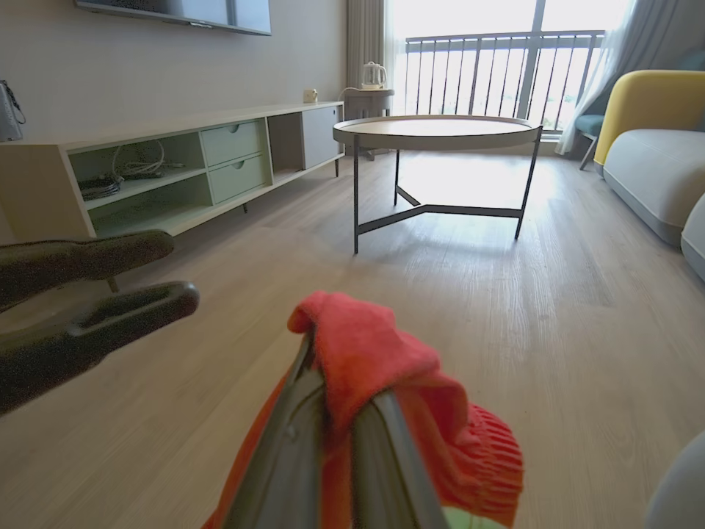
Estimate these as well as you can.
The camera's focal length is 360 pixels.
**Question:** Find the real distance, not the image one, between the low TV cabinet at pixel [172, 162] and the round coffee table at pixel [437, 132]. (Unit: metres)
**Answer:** ~1.04 meters

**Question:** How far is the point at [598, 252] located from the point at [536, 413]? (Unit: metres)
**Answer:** ~0.92 meters

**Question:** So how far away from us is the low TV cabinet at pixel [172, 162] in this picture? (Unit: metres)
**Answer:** ~1.44 meters

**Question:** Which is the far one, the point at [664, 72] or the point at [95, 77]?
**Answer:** The point at [664, 72]

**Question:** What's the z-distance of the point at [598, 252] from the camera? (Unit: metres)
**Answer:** ~1.40 meters

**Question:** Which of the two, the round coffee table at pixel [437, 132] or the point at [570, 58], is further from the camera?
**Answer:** The point at [570, 58]

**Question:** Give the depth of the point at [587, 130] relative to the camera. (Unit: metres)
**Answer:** ~2.67 meters

